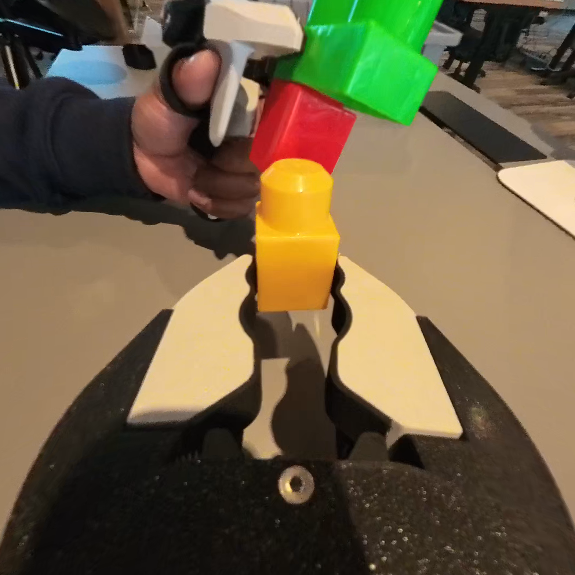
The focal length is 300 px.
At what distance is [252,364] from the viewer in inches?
3.03

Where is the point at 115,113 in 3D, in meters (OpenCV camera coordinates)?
(-0.130, -0.131, 0.221)

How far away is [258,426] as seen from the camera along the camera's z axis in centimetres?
17.4

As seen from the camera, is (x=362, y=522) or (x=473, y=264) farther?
(x=473, y=264)

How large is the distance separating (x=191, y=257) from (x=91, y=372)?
108 millimetres

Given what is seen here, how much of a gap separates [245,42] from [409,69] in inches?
2.80

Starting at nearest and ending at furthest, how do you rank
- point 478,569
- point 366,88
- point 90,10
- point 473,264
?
point 478,569 → point 366,88 → point 473,264 → point 90,10

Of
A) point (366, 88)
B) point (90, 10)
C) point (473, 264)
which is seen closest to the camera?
point (366, 88)

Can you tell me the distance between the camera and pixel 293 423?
17.7 cm

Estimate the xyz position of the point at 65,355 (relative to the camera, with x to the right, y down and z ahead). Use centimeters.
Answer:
(-14.1, 4.3, 19.3)

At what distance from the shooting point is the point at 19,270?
23.1 centimetres

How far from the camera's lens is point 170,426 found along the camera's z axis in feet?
0.209

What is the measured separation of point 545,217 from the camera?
31.9 centimetres

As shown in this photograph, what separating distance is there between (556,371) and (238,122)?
0.278 meters

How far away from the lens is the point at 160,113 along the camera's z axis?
0.185m

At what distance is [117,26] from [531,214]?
300.8 cm

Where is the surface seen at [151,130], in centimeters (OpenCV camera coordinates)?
(-9.0, -10.5, 19.5)

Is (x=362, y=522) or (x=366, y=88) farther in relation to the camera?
(x=366, y=88)

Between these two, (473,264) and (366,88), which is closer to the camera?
(366,88)

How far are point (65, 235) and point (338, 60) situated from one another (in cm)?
26.6

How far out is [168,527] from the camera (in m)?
0.046

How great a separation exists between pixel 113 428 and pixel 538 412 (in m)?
0.239

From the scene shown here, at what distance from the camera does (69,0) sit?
1.277 ft
